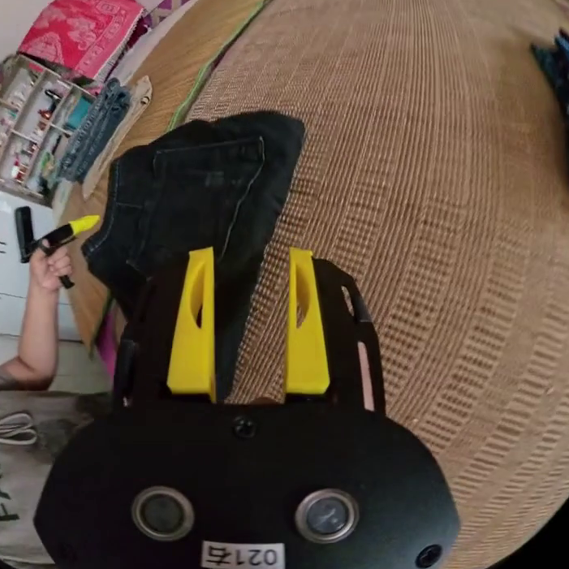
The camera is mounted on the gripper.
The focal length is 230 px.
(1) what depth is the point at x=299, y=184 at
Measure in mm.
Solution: 212 millimetres or so.
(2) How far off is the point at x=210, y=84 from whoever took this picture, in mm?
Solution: Roughly 324 millimetres from the viewpoint.
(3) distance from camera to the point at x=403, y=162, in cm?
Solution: About 16.8 centimetres from the camera.
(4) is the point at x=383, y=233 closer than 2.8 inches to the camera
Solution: no
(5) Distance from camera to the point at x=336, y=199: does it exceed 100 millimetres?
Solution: yes
